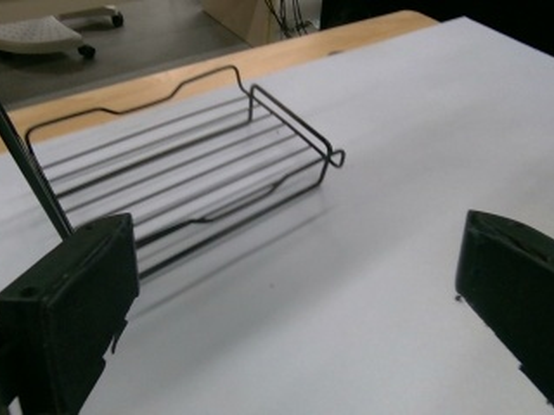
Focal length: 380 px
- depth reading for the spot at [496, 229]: 8.3 cm.
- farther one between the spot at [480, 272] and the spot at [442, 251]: The spot at [442, 251].
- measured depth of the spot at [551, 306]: 7.1 cm.
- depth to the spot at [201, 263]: 26.8 cm.
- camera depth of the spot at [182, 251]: 27.2 cm.
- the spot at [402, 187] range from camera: 34.3 cm.
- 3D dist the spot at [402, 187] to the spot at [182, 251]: 20.1 cm.
